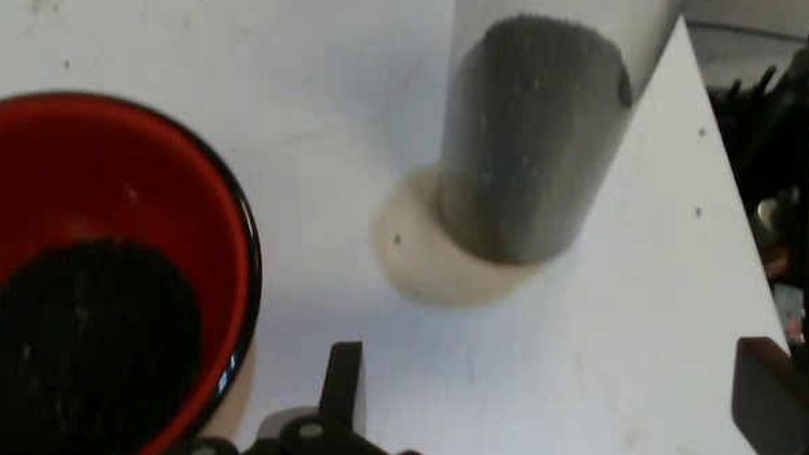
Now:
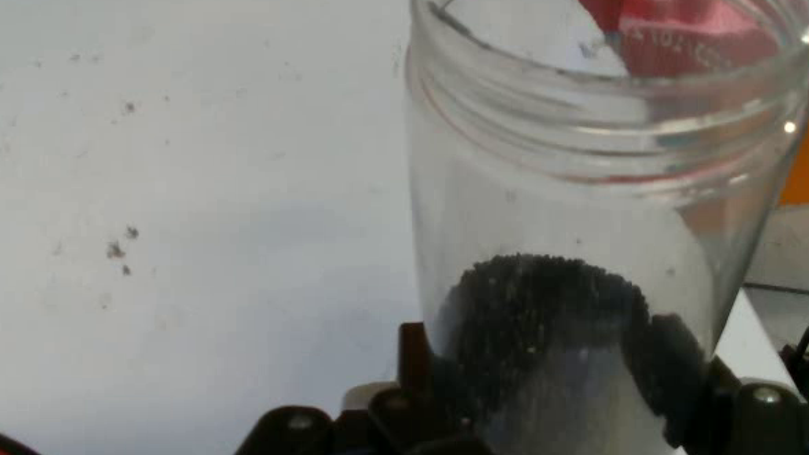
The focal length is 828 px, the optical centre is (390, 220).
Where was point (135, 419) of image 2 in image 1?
[223, 112]
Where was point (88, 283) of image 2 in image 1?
[173, 5]
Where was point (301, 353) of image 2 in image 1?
[344, 70]
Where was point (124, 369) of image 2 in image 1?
[210, 74]
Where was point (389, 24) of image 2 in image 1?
out of view
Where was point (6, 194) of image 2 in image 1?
out of view
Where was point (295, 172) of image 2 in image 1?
out of view
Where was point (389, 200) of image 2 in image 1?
out of view
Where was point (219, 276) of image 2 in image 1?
[276, 5]
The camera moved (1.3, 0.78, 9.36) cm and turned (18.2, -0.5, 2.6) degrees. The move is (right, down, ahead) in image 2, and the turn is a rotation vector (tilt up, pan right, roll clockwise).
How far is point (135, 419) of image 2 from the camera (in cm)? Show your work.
In image 1: (223, 112)
Lens distortion: small
With the camera's turn undone = (223, 112) rotated by (-18.2, 0.5, -2.6) degrees = (230, 385)
Disparity in x = 230 - 135 = 95 px
Pixels from centre = 230 - 390 = -160 px
Depth = (focal length * move right - pixels from centre * move ahead) / disparity = (828 * 1.3 - (-160) * 9.36) / 95 = (1076.4 - (-1497.6)) / 95 = 2574 / 95 = 27.1 cm
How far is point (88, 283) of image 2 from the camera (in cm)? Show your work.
In image 1: (173, 5)
Lens distortion: small
With the camera's turn undone = (173, 5) rotated by (-18.2, 0.5, -2.6) degrees = (183, 282)
Disparity in x = 183 - 88 = 95 px
Pixels from centre = 183 - 390 = -207 px
Depth = (focal length * move right - pixels from centre * move ahead) / disparity = (828 * 1.3 - (-207) * 9.36) / 95 = (1076.4 - (-1937.52)) / 95 = 3013.92 / 95 = 31.7 cm
